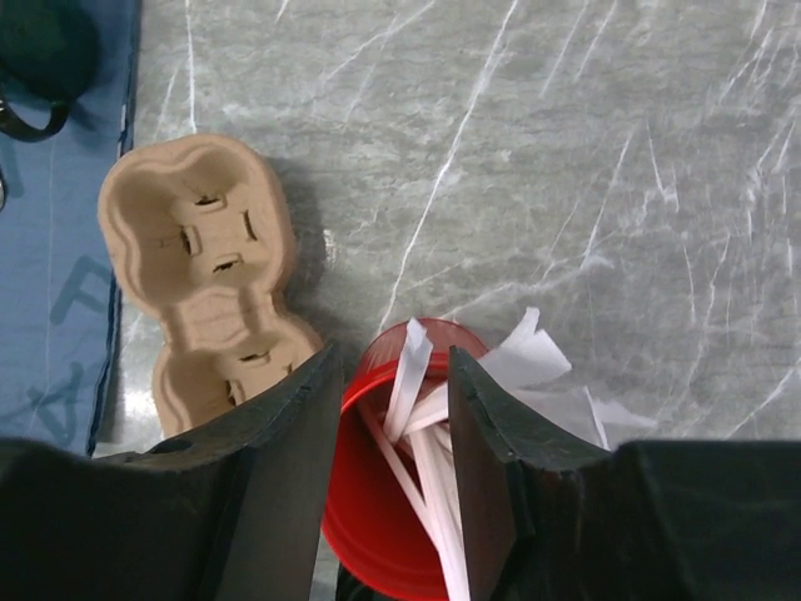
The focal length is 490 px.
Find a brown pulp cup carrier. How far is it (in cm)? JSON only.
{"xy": [193, 213], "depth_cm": 32.6}
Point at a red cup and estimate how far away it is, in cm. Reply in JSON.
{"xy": [373, 531], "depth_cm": 23.6}
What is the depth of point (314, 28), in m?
0.341
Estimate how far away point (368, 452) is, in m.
0.290
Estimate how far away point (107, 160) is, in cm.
34.4
